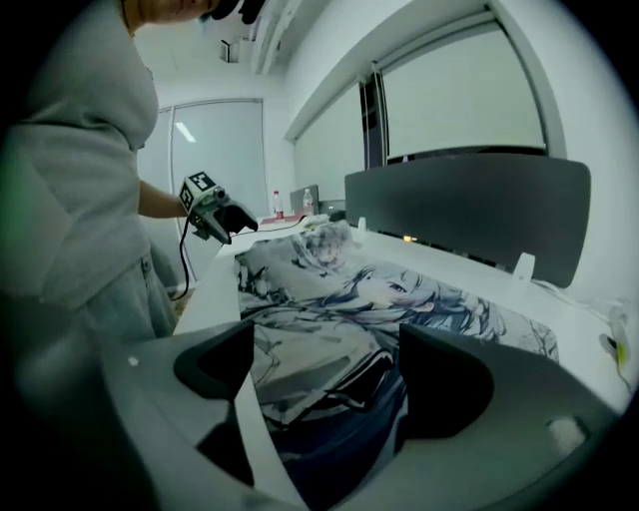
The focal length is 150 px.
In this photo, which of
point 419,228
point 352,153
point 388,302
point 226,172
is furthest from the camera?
point 226,172

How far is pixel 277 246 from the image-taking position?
344 millimetres

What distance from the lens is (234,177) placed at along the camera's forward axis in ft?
5.21

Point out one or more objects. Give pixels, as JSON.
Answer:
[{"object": "dark divider panel", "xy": [469, 199]}]

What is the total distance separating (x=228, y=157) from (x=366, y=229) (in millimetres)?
1916

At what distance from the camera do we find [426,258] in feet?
1.04

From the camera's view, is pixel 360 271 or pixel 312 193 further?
pixel 312 193

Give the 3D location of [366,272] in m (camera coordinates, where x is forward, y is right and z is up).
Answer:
(0.278, 0.085, -0.037)

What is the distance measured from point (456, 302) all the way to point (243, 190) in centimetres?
209.8

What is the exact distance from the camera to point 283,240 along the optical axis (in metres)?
0.35

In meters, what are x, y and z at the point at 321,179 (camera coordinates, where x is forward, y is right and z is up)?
(1.274, -0.001, 0.670)

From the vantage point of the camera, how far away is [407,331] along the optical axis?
0.09 meters

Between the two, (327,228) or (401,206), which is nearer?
(327,228)

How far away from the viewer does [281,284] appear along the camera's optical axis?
255mm

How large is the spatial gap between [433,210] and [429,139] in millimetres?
422

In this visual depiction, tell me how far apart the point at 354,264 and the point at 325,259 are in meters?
0.07

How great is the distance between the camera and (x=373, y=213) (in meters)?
0.56

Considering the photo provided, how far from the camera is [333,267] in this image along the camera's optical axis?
309 mm
